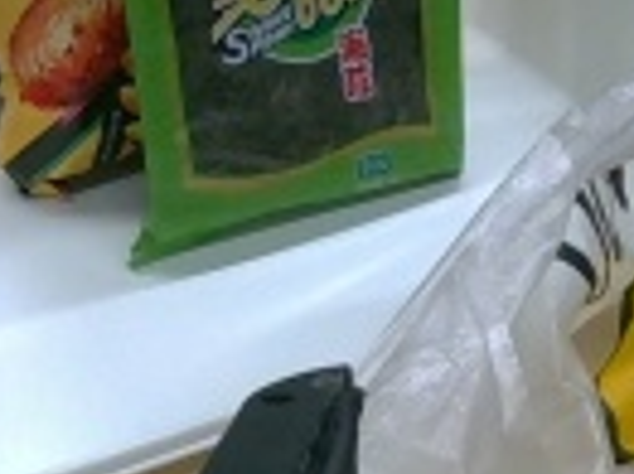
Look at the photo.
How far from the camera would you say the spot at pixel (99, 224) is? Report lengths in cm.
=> Around 36.2 cm
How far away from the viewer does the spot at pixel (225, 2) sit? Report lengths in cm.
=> Around 29.7 cm
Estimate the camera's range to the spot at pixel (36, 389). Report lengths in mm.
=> Around 296 mm
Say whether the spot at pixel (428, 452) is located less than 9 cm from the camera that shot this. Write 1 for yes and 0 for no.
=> 0
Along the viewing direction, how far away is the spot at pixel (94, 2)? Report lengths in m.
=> Around 0.302 m
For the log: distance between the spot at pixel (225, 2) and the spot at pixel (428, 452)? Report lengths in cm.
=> Around 16.8 cm
